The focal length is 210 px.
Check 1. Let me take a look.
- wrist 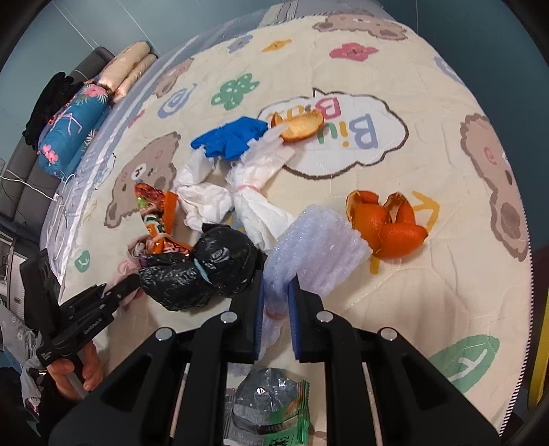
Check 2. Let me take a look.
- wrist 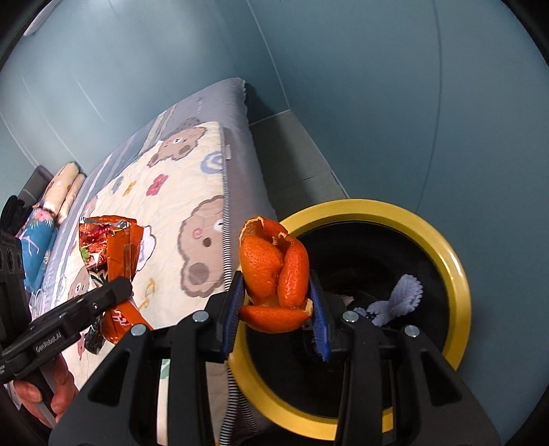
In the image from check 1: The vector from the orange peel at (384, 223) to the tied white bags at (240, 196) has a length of 0.13 m.
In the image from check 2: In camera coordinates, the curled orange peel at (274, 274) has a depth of 0.11 m.
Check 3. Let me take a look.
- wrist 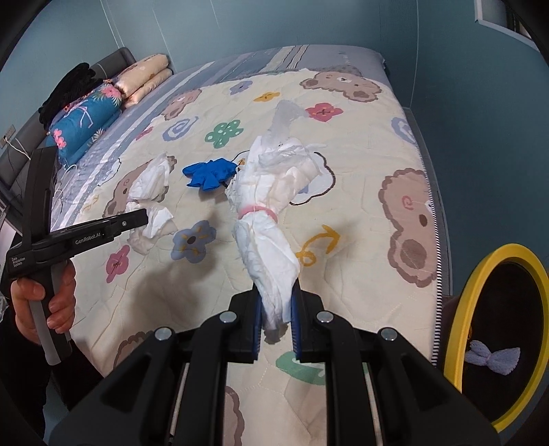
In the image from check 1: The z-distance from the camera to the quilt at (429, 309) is 0.12 m.
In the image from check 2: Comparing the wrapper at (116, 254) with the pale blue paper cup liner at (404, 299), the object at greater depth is the pale blue paper cup liner.
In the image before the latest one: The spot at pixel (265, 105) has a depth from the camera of 1.54 m.
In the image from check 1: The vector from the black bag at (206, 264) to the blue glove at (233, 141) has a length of 0.14 m.
